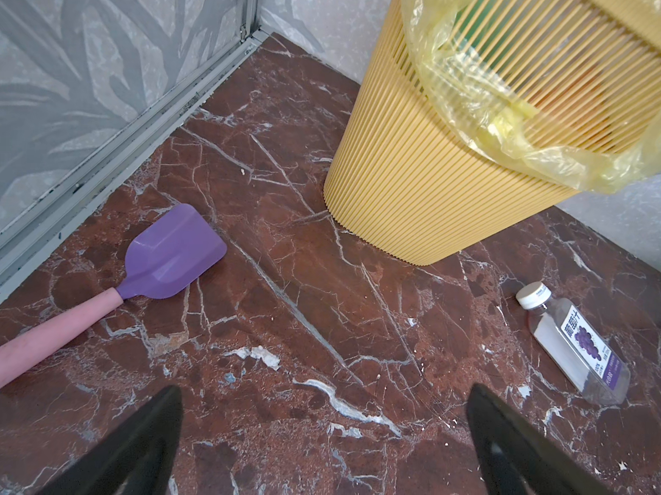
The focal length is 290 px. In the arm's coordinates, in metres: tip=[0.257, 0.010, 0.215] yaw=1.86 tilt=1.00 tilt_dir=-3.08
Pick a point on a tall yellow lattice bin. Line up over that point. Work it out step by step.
Tall yellow lattice bin: pixel (416, 194)
Spot straight below the gripper: (248, 407)
Gap right in the image ≈ 0.121 m
Gap up in the image ≈ 0.162 m
Image right, in the arm's axes = (cos(yaw), sin(yaw)) = (cos(1.86), sin(1.86)) = (-0.285, 0.958)
Image up, in the arm's axes = (-sin(yaw), cos(yaw)) = (-0.958, -0.285)
Move = gap right · image right + gap up · image up = 0.121 · (-0.285, 0.958) + 0.162 · (-0.958, -0.285) = (-0.190, 0.070) m
Target = tip + move = (0.257, 0.010) + (-0.190, 0.070) = (0.067, 0.080) m
Distance to move = √((-0.190)² + 0.070²) = 0.202 m
Already lined up (within 0.02 m)? 0.202 ≥ 0.02, so no
